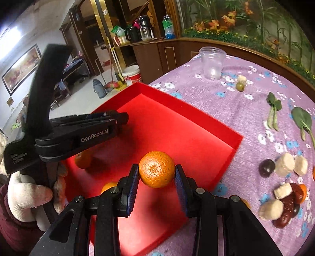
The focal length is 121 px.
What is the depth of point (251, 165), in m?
0.14
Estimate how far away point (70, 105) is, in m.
2.17
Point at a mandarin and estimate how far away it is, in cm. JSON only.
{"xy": [156, 172], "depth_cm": 10.3}
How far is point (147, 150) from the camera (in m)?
0.18
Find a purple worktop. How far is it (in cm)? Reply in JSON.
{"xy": [246, 110], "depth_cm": 20.2}
